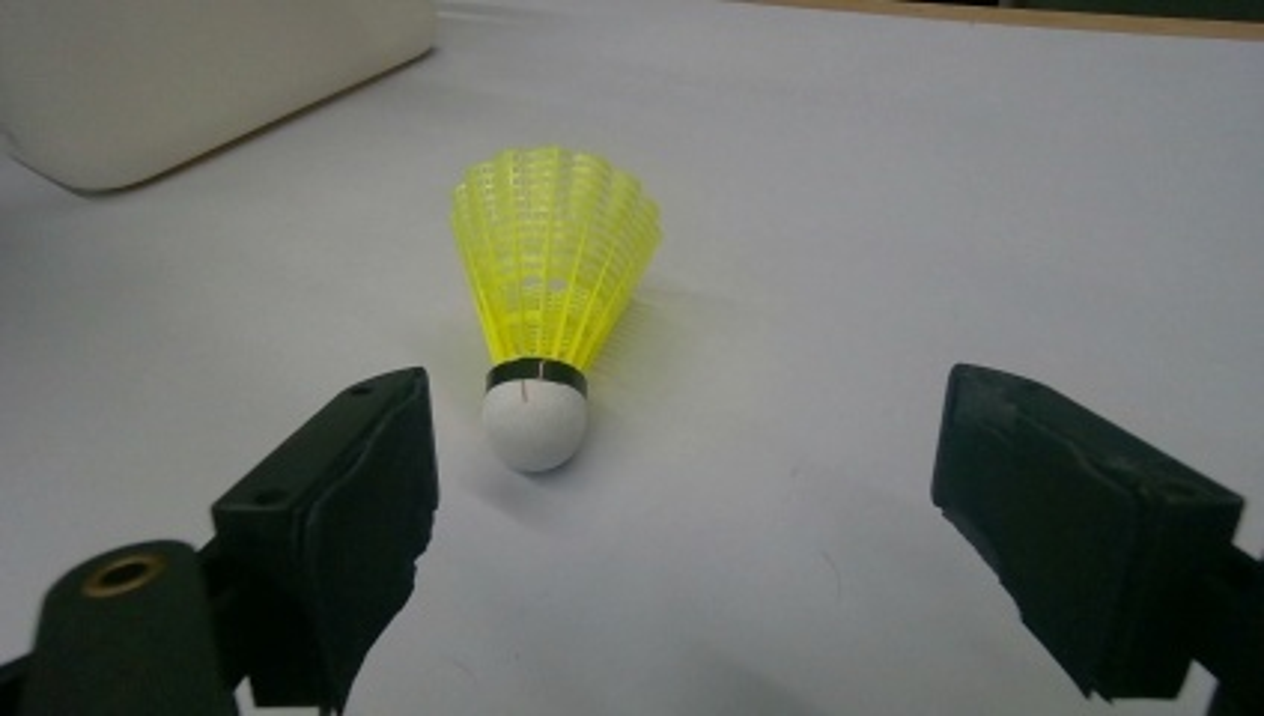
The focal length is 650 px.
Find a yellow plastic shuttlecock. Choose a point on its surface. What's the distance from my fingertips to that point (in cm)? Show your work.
Where the fingertips would meet: pixel (682, 395), depth ≈ 11.2 cm
Yellow plastic shuttlecock: pixel (555, 216), depth ≈ 17.6 cm
Ahead = object depth - fingertip depth = 17.6 - 11.2 = 6.4 cm
Right of the fingertips ≈ -2.9 cm
Down from the fingertips ≈ -4.5 cm
Distance = √(ahead² + right² + down²) = √(6.4² + (-2.9)² + (-4.5)²) = 8.3 cm
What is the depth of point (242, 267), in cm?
26.2
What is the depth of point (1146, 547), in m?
0.062
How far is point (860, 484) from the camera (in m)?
0.160
